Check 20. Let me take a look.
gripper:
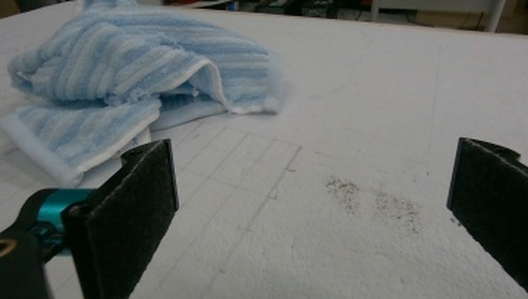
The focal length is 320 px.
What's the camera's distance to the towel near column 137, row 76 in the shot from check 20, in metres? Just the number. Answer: 0.211
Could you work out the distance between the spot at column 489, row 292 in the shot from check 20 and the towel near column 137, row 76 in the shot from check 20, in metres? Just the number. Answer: 0.219
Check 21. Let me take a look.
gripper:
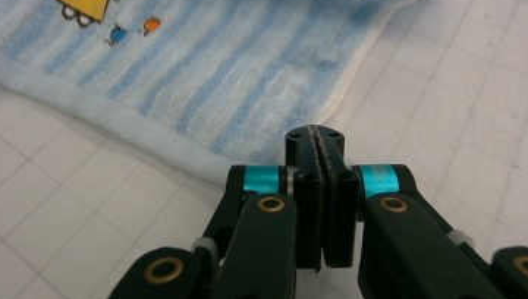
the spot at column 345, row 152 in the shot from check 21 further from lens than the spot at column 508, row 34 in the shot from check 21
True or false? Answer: False.
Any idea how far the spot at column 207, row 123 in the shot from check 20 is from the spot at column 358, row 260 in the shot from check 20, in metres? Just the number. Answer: 0.144
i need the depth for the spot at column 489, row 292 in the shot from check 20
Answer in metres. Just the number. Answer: 0.123
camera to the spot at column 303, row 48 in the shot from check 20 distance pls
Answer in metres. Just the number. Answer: 0.340
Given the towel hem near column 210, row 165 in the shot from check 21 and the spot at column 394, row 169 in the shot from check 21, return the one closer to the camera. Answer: spot at column 394, row 169 in the shot from check 21
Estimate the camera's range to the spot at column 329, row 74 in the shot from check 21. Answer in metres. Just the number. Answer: 0.137
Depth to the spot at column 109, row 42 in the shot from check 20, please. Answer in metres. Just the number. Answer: 0.208
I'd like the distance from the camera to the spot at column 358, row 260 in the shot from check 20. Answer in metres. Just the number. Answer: 0.139
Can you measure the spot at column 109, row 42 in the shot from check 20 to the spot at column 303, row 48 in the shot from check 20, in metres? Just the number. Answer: 0.198
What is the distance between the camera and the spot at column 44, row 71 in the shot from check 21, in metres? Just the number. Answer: 0.149
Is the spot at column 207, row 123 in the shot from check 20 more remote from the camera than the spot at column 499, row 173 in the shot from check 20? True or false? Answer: True.
